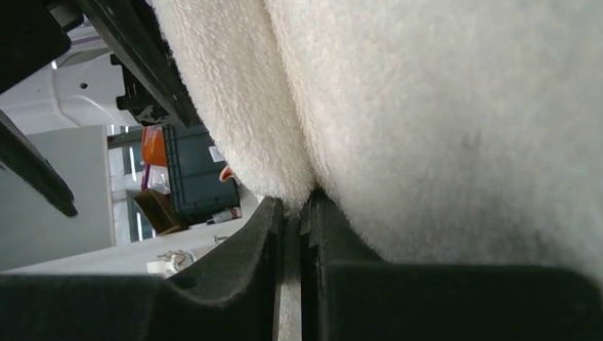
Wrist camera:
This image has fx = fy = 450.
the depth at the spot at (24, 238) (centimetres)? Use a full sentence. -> Along the camera's viewing axis, the spot at (24, 238) is 258.9 centimetres out.
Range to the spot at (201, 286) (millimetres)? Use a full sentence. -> The z-distance from the camera to the spot at (201, 286) is 73 millimetres.
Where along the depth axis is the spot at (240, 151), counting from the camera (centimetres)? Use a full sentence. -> The estimated depth of the spot at (240, 151) from the camera is 13.2 centimetres.
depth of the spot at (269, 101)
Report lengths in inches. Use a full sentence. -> The spot at (269, 101) has a depth from the camera of 5.1 inches.
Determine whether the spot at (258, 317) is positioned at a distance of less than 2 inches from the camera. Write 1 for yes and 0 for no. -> 0
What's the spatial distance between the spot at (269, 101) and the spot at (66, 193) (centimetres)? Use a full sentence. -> distance from the spot at (269, 101) to the spot at (66, 193) is roughly 6.6 centimetres
